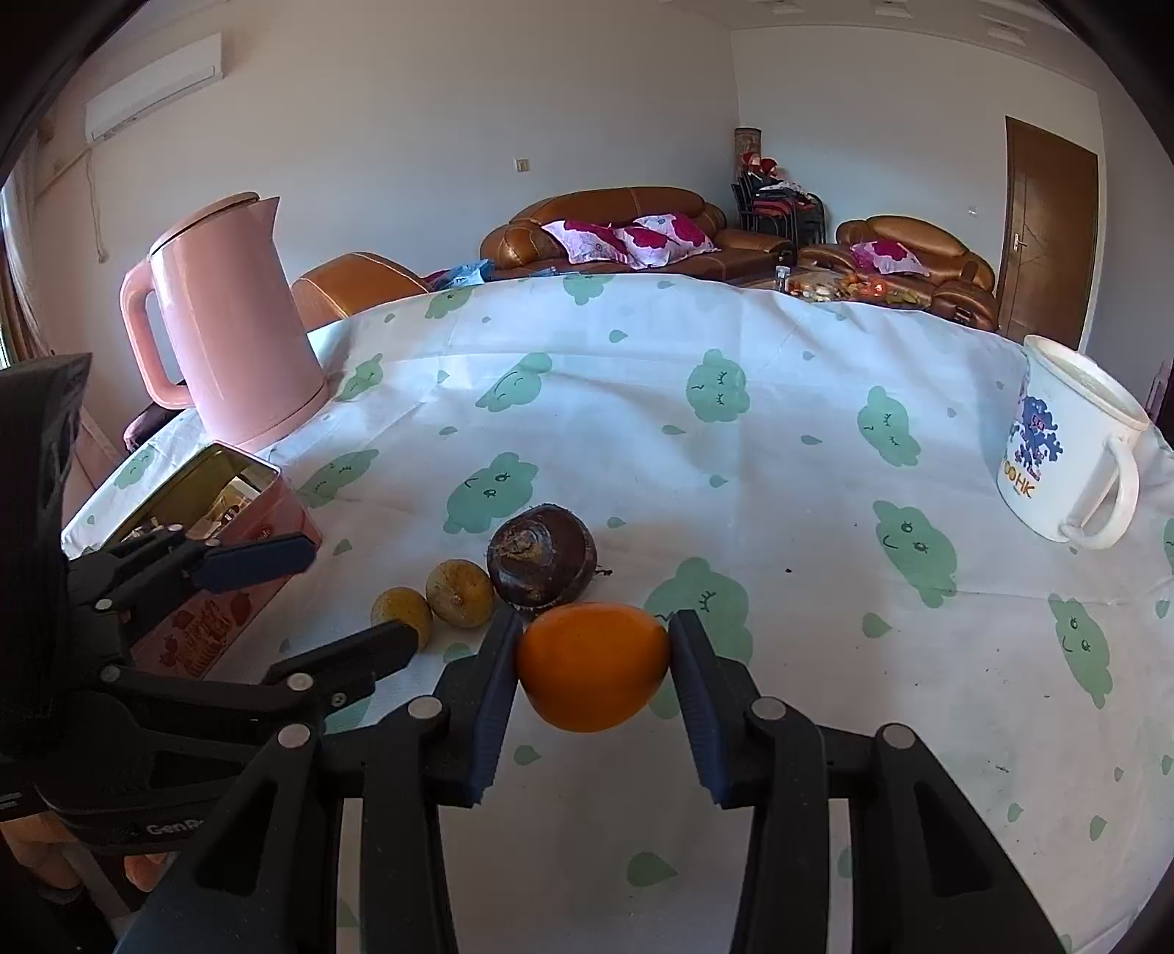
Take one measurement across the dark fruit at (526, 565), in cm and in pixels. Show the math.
Actual size ≈ 4.1 cm
Edge pixels: (492, 581), (591, 537)
Apparent size = sqrt((591 - 492)^2 + (581 - 537)^2) = 108 px
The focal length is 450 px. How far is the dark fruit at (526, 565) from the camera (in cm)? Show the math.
Distance = focal length * actual size / apparent size = 450 * 4.1 / 108 = 17.1 cm
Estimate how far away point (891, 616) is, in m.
0.148
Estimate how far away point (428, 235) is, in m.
2.095
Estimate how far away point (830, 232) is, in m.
3.016
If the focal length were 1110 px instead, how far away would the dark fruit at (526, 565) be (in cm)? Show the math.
Distance = focal length * actual size / apparent size = 1110 * 4.1 / 108 = 42.1 cm
